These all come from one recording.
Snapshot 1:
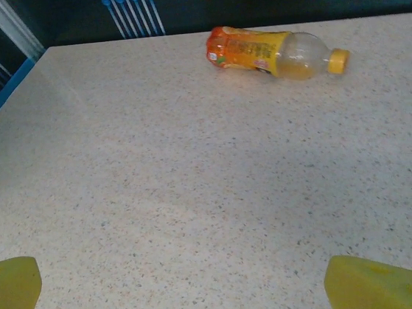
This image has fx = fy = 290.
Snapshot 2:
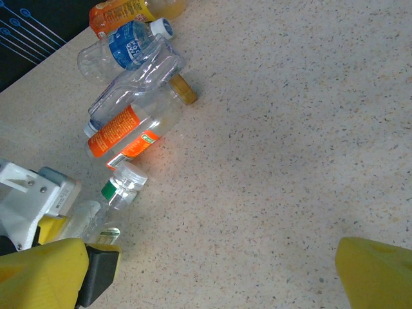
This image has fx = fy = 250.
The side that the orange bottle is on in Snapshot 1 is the right.
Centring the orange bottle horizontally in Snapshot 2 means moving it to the right.
